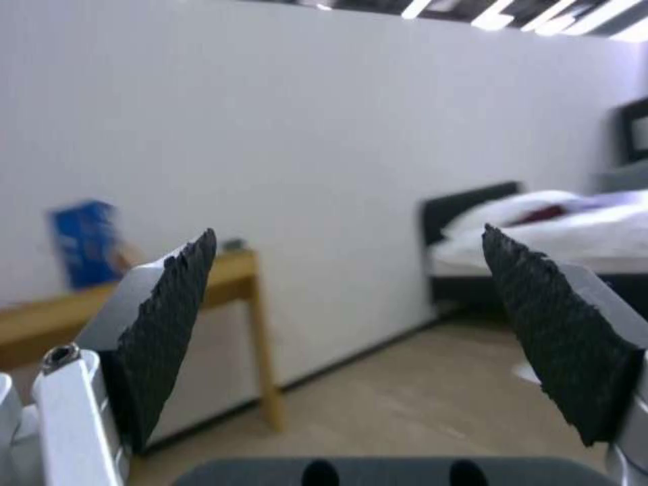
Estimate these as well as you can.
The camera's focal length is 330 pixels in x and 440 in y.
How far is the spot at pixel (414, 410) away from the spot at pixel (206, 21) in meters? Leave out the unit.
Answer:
2.18
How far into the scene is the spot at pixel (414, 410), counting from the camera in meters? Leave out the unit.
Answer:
1.72
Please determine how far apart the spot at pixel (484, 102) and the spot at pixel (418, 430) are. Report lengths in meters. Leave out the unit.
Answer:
2.70
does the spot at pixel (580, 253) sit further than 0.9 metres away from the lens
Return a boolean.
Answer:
true
